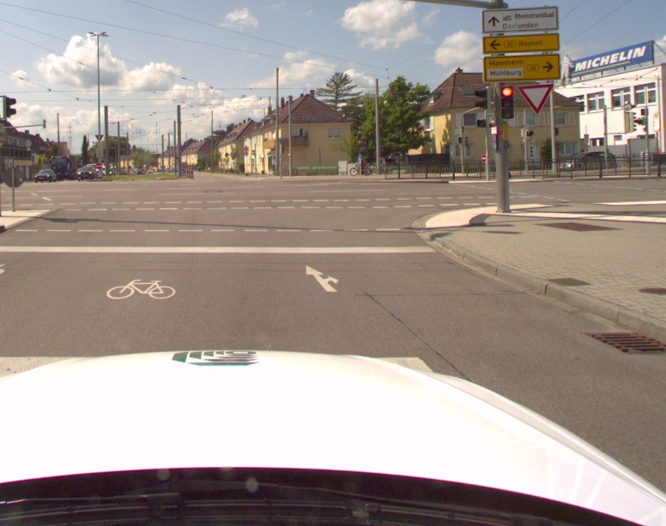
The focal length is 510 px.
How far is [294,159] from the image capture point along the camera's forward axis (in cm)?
6256

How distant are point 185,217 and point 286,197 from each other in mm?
5817

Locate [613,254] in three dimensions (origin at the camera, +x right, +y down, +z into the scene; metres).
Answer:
(3.78, -0.23, 8.52)

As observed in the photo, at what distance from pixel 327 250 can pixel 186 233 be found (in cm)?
311

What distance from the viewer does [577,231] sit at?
10.8m

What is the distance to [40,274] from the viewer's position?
20.7 ft

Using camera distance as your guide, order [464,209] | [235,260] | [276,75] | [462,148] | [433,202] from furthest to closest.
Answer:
1. [276,75]
2. [462,148]
3. [433,202]
4. [464,209]
5. [235,260]

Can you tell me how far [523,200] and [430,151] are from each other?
126 ft

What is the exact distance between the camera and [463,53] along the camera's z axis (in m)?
13.6

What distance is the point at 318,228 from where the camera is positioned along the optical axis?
1142cm

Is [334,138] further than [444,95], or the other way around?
[334,138]

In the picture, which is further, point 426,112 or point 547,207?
point 426,112

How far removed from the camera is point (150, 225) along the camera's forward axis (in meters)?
11.0

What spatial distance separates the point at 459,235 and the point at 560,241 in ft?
5.08

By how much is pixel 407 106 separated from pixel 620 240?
41081mm

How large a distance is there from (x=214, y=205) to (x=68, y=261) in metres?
8.60

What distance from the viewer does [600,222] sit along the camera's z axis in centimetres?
1220

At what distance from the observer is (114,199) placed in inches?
665

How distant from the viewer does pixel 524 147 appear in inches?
2101

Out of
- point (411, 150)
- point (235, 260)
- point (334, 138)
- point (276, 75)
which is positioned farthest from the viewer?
point (334, 138)

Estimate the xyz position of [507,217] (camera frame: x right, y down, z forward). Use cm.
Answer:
(390, -116, 1338)

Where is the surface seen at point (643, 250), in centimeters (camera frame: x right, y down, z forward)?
(431, -31, 886)

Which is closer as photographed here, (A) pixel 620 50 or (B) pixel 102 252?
(B) pixel 102 252
